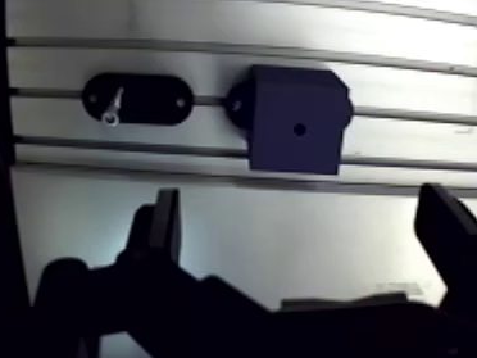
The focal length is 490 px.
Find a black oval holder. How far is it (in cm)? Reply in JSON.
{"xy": [144, 99], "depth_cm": 44.3}
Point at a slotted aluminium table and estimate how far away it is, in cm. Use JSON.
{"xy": [467, 63], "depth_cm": 43.1}
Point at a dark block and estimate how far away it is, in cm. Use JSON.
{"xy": [295, 121], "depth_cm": 38.6}
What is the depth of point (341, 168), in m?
0.475
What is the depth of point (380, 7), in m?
0.425
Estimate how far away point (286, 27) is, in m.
0.430
